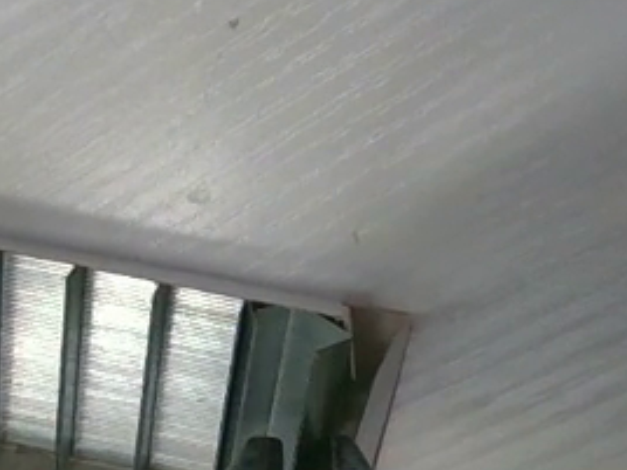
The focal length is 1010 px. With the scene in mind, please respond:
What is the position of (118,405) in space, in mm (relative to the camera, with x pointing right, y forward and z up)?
(-31, 157, -27)

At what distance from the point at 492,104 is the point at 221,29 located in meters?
0.04

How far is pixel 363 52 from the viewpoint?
137mm

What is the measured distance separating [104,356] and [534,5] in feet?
0.26

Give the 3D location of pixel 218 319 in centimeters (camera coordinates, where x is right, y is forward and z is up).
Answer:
(-1.4, 15.0, -1.3)

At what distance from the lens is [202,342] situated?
152 millimetres

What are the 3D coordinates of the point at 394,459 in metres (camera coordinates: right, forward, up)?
(0.013, 0.161, -0.036)

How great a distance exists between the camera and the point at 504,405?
0.16 m

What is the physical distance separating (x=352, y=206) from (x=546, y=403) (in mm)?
44

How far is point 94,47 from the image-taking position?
140mm

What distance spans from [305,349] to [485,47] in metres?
0.05

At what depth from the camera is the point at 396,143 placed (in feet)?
0.47

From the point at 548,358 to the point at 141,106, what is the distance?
7.0 cm

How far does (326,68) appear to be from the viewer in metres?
0.14

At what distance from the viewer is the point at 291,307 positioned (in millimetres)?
150

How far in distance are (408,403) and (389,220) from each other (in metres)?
0.03

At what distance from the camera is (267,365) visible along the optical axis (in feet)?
0.50

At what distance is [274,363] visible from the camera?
0.15 metres
